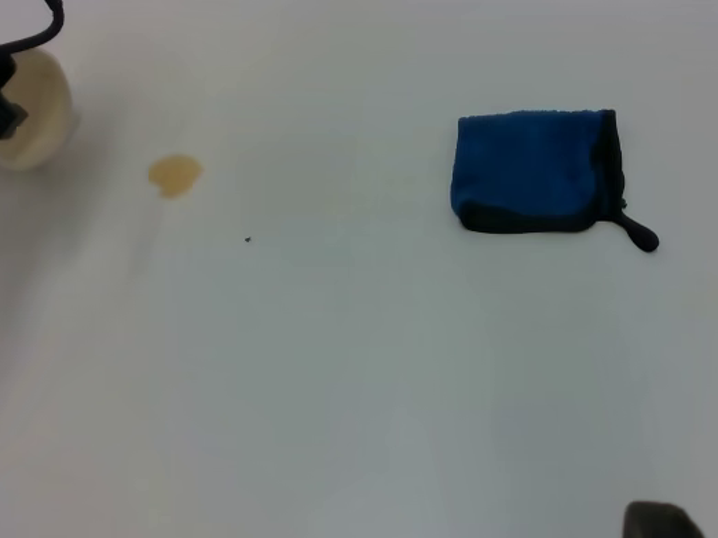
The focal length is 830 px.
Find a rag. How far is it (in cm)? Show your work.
Location: (538, 172)
Opposite edges: (454, 160), (624, 180)
Size in the image = √((624 − 454)² + (180 − 160)²) = 171 px
True size ≈ 12.6 cm
Distance = focal length × true size ÷ size in the image = 830 × 12.6 ÷ 171 = 61.2 cm
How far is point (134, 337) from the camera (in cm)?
55.9
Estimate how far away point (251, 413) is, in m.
0.53
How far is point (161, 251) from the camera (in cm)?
59.7
